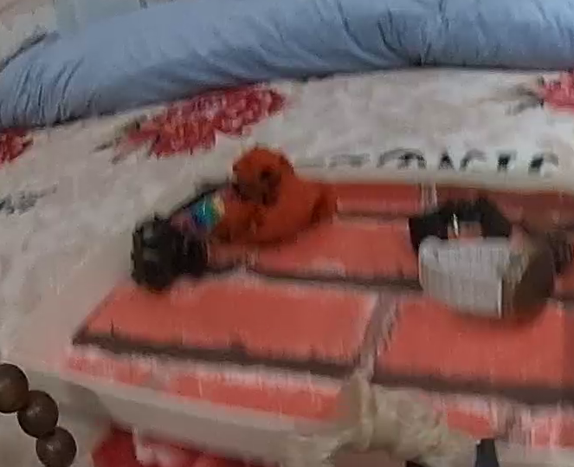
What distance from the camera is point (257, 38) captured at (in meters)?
0.820

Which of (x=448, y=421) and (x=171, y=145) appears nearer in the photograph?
(x=448, y=421)

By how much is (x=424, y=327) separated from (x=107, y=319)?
216 millimetres

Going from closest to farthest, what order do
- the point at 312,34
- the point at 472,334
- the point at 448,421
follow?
the point at 448,421
the point at 472,334
the point at 312,34

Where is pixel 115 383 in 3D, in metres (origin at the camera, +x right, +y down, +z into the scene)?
(-0.105, 0.082, 0.296)

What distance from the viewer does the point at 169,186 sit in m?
0.546

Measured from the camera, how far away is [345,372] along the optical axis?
262 millimetres

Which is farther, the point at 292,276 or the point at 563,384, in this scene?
the point at 292,276

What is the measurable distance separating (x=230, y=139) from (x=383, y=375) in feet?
1.471

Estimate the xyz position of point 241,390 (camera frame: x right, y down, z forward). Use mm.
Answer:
(-26, 79, 269)

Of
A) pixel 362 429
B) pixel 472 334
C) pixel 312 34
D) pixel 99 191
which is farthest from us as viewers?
pixel 312 34

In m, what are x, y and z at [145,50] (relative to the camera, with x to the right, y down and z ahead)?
(-0.269, -0.326, 0.904)

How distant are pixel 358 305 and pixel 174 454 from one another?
0.135 m

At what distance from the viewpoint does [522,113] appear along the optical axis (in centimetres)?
52.7

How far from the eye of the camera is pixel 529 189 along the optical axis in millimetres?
351

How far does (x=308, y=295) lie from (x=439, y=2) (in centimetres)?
59.4

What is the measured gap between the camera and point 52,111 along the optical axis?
1014mm

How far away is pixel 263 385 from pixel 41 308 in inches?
6.43

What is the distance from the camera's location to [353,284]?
12.79 inches

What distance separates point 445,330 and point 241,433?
124 millimetres

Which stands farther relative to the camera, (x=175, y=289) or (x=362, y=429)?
(x=175, y=289)

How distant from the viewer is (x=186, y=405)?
223mm

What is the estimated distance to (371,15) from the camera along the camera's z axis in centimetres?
75.1
